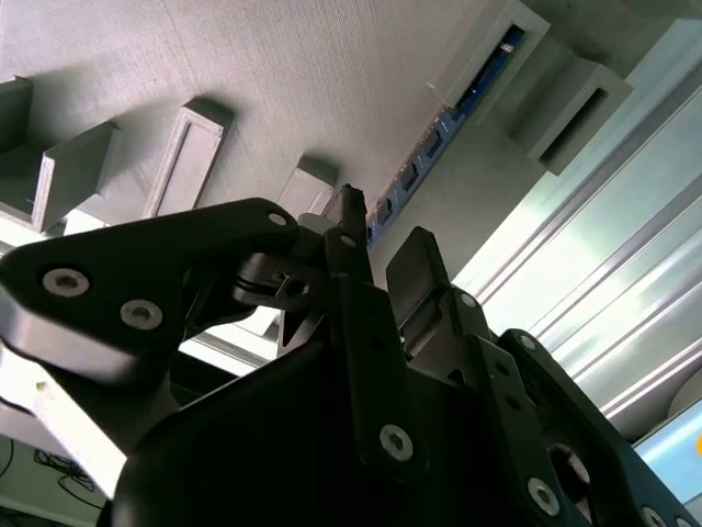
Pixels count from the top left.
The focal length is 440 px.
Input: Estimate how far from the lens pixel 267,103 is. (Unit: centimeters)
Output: 16.7 cm, roughly.
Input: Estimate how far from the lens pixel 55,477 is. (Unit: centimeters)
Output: 162.0 cm, roughly.
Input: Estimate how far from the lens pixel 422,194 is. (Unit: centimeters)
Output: 18.6 cm, roughly.
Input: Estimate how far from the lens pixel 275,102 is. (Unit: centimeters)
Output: 16.7 cm, roughly.
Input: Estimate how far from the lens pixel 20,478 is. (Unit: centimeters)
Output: 163.1 cm, roughly.
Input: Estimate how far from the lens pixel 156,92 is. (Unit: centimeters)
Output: 16.6 cm, roughly.
